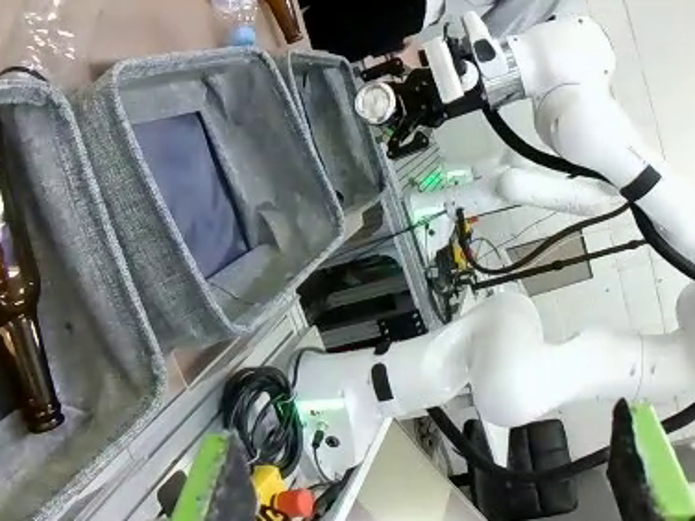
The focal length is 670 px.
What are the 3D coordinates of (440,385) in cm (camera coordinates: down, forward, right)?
(18.4, 96.7, 13.6)

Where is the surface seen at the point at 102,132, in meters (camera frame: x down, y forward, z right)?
(-0.089, 0.442, -0.172)

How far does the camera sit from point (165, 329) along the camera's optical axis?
1.578 feet

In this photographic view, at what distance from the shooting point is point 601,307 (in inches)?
136.63

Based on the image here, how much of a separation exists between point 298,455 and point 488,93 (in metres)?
0.57

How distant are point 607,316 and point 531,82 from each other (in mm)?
2960

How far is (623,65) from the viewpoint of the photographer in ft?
10.05

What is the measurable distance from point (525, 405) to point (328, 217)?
16.51 inches

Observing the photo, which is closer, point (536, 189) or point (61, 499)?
point (61, 499)

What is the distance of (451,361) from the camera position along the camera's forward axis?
0.96m

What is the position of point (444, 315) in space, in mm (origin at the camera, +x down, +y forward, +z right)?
(172, 2094, 305)

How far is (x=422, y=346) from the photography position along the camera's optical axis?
0.99 meters

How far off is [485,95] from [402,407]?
0.47m

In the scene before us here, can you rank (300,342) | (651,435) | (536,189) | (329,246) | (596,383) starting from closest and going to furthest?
(651,435) → (329,246) → (596,383) → (300,342) → (536,189)

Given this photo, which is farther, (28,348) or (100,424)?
(100,424)

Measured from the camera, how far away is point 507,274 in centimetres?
249.1

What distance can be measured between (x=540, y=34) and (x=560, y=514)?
2.40 m

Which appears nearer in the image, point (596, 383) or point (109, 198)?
point (109, 198)

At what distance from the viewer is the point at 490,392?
922 mm

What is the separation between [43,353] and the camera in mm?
388

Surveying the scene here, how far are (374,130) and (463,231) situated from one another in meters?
1.26

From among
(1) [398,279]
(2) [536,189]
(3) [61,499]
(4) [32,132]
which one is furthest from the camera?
(1) [398,279]

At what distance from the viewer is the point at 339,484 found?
1.06 m
